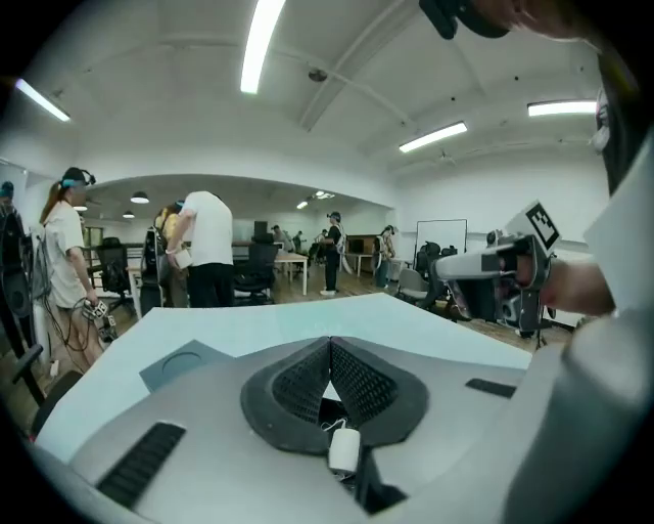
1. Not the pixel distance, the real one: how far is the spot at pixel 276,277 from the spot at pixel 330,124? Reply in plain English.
The distance separating the spot at pixel 276,277 and the spot at pixel 330,124 is roughly 387cm.
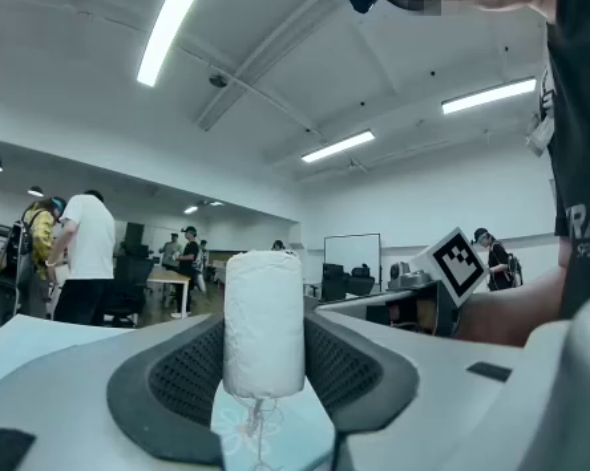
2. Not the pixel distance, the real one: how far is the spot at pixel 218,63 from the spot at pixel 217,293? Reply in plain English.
The distance separating the spot at pixel 218,63 and the spot at pixel 217,293 is roughly 521cm.
